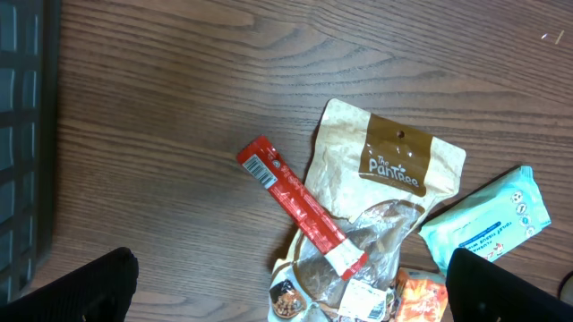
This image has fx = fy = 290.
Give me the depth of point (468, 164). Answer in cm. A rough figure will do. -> Its depth is about 30cm.
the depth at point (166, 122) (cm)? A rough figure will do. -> Approximately 26cm.
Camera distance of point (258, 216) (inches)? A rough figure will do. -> Estimated at 11in.
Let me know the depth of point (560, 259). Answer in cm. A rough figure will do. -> The camera is 34cm from point (560, 259).
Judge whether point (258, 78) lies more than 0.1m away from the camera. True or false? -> True.
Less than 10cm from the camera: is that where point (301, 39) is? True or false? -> False.
